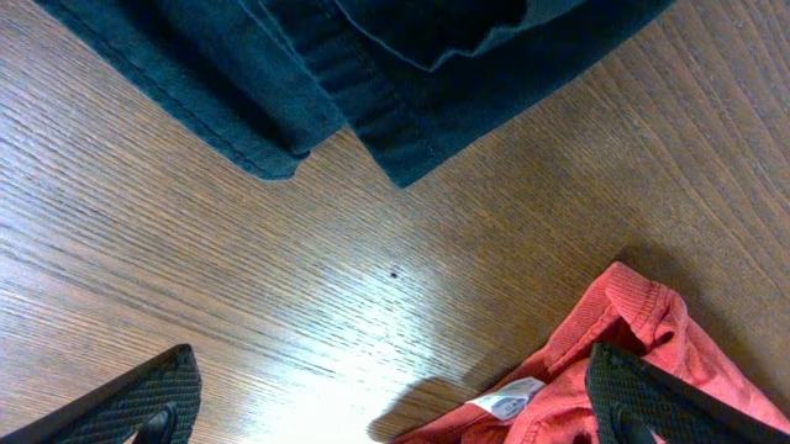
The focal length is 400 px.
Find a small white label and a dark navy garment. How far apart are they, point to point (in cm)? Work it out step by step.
Small white label: at (503, 402), depth ≈ 20.4 cm
Dark navy garment: at (269, 72), depth ≈ 9.0 cm
Difference across the image ≈ 15.1 cm
Depth difference = 20.4 − 9.0 = 11.4 cm
Distance = √(difference across the image² + depth difference²) = √(15.1² + 11.4²) = 18.9 cm
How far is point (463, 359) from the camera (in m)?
0.20
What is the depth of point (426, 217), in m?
0.15
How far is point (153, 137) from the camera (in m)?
0.12
